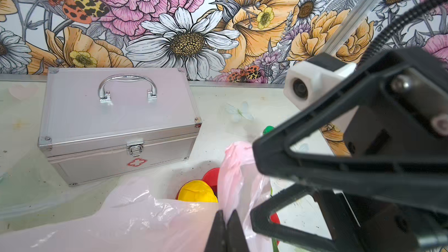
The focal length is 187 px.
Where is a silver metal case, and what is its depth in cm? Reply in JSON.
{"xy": [117, 116], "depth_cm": 33.4}
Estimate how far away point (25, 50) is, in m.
0.449
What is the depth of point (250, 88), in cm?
75.1
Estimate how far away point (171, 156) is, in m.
0.433
